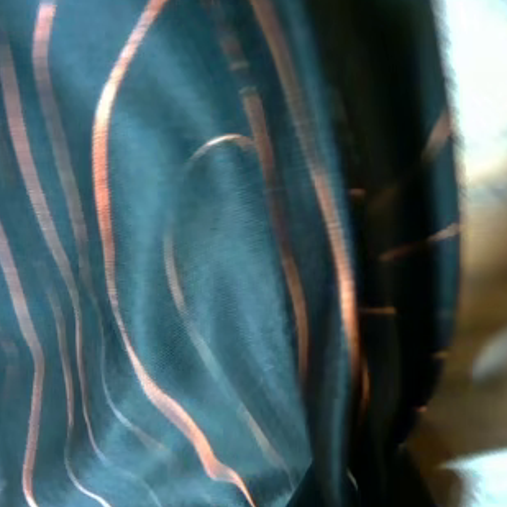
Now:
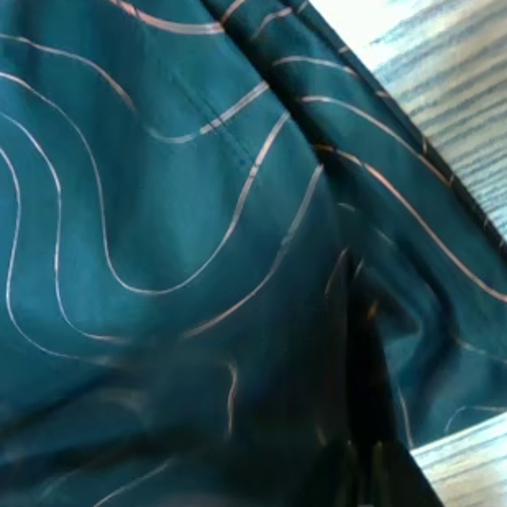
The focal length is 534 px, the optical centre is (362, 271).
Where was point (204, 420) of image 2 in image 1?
out of view
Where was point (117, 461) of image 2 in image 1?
out of view
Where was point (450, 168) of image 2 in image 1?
out of view
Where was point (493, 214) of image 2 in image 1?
out of view
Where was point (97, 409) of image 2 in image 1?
out of view
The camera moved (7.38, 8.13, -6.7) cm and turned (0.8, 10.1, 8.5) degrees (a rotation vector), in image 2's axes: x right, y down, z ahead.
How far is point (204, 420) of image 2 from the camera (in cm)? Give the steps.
Match in image 1: out of view, so can't triangulate
Depth: about 21.6 cm
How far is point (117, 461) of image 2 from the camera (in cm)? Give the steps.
Match in image 1: out of view, so can't triangulate
Depth: about 22.9 cm
